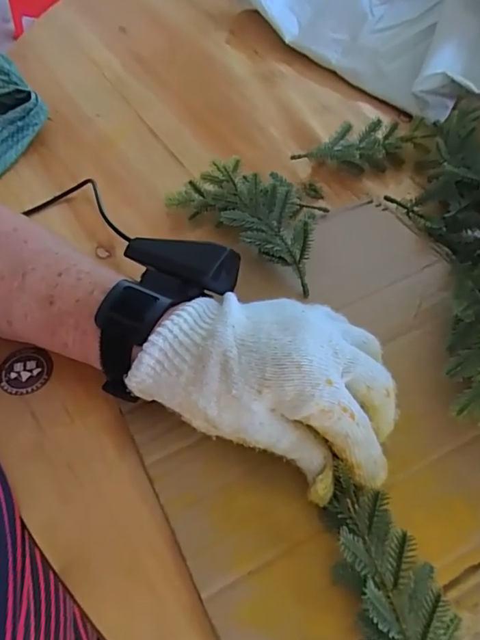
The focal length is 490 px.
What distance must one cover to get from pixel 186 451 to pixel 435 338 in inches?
6.90

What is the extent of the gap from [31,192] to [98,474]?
24.9 cm

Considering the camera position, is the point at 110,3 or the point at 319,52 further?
the point at 110,3

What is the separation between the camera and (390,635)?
22.3 cm

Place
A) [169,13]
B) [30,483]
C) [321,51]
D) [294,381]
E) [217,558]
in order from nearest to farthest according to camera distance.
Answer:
[294,381]
[217,558]
[30,483]
[321,51]
[169,13]

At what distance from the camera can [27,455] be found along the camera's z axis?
29.0 cm

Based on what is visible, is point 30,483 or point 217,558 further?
point 30,483

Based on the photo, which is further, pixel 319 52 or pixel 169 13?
pixel 169 13

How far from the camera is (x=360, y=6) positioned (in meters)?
0.512

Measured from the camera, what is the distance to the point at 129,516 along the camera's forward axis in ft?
0.879

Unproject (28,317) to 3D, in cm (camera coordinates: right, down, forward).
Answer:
(-12.4, -0.1, 28.5)

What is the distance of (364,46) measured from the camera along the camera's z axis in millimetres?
495

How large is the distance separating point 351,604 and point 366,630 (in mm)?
15

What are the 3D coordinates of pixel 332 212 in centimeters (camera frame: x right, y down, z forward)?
(7.5, -8.7, 39.8)

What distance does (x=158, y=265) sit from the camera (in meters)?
0.296

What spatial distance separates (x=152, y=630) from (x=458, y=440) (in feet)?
0.637

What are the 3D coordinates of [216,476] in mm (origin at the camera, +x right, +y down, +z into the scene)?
(-13, 88, 275)

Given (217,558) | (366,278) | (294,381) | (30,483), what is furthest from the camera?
(366,278)

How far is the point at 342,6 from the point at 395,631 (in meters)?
0.565

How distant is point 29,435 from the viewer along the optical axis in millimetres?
296

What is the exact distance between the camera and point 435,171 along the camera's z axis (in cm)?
40.8

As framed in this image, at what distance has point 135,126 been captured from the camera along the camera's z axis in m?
0.458

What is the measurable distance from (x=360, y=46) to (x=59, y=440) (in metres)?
0.465
